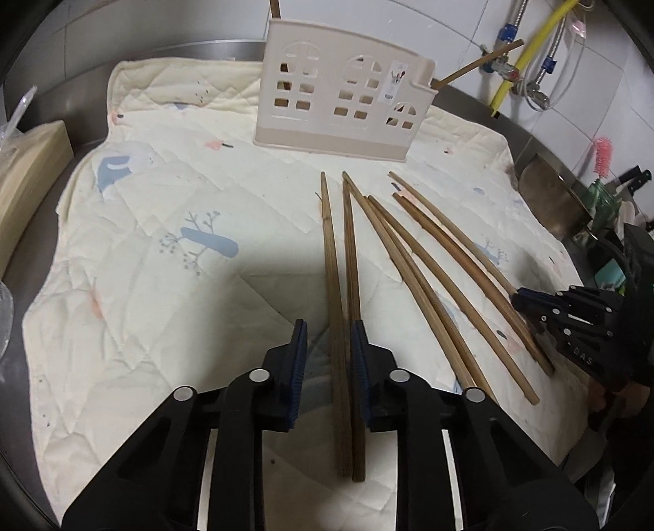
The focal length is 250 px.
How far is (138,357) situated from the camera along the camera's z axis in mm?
102

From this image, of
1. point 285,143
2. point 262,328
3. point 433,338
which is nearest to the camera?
point 262,328

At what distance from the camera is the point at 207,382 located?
0.357ft

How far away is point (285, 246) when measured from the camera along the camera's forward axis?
0.174m

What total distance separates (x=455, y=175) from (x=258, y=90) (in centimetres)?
30.1

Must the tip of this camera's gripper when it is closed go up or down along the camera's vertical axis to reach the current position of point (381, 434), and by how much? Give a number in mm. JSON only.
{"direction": "down", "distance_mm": 58}

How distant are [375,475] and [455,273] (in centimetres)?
16.9

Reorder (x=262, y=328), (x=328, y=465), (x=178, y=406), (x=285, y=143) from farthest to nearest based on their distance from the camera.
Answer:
(x=285, y=143) > (x=262, y=328) > (x=328, y=465) > (x=178, y=406)

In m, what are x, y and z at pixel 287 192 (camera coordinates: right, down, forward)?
(-0.036, -0.062, 0.209)

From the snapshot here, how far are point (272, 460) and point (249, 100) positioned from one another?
35.7 centimetres

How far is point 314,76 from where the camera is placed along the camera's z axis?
0.190 meters

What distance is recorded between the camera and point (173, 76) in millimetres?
197

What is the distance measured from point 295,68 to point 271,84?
0.093ft

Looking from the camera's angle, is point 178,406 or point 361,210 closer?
point 178,406

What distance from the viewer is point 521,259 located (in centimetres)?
24.4

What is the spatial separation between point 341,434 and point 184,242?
0.155 meters

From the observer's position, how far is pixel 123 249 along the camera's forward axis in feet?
0.446

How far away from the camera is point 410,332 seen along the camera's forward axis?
0.156 meters

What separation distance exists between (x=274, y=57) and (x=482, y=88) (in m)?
0.428

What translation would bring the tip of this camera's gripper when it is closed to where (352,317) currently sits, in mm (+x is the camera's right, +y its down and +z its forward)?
(14, -2, 23)

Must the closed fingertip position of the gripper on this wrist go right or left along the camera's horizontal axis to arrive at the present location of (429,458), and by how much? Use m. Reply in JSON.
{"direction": "right", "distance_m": 0.025}

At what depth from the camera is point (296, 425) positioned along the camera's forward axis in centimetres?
10.7

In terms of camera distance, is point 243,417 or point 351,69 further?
point 351,69

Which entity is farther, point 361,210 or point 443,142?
point 443,142

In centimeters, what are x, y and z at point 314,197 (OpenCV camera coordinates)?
(-1.3, -5.8, 21.3)

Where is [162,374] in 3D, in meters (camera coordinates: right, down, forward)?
(-0.089, 0.059, 0.103)

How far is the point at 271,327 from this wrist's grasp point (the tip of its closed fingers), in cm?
3.3
